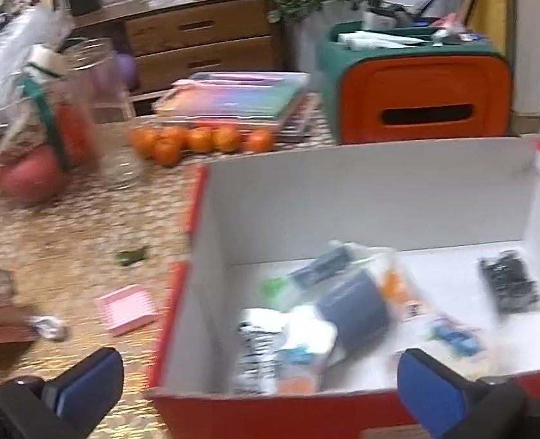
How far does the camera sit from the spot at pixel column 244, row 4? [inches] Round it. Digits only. 60
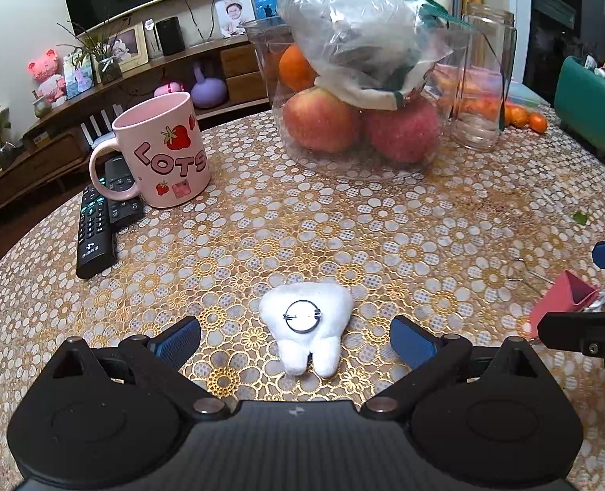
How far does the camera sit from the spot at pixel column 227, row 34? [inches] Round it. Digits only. 49
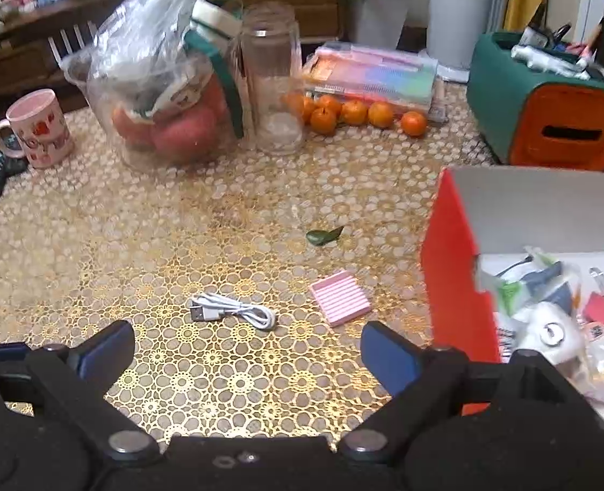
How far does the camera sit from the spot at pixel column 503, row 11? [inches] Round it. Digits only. 46
